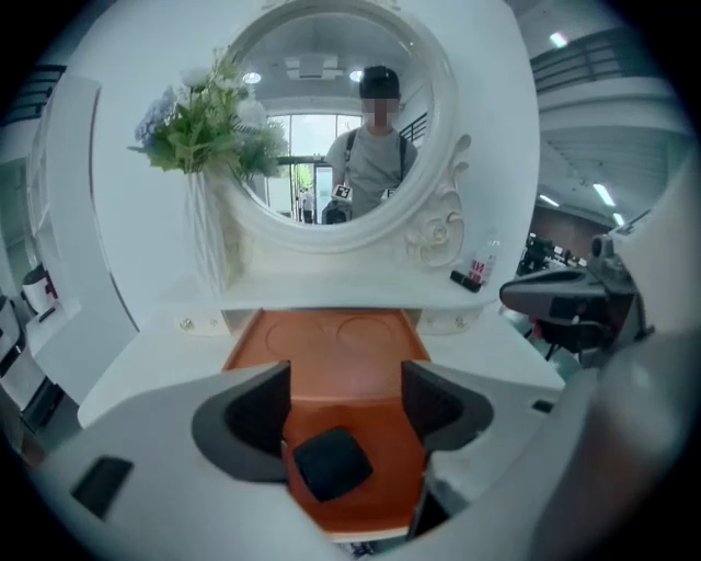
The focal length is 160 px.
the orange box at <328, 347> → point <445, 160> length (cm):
40
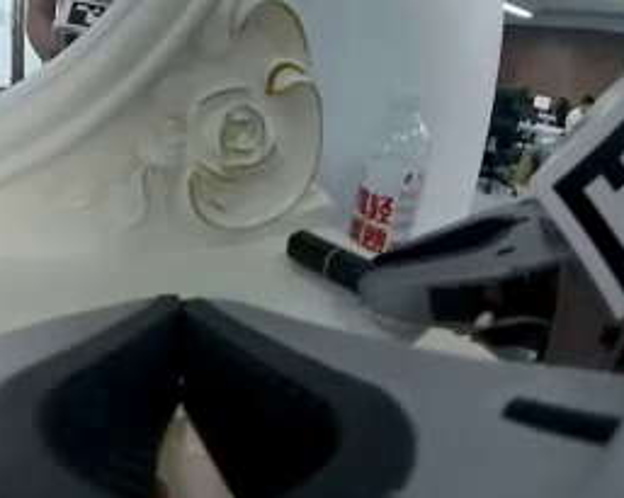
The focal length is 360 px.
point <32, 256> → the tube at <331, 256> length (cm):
21
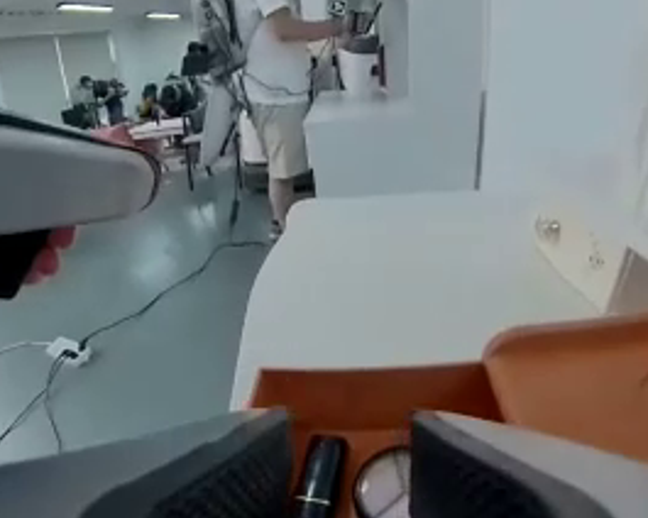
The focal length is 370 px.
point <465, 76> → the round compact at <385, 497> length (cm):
120
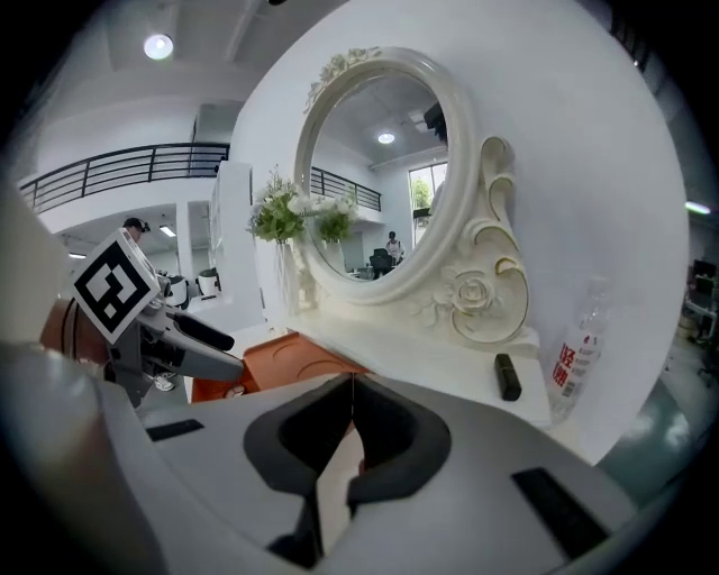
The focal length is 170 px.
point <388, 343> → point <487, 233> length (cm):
24
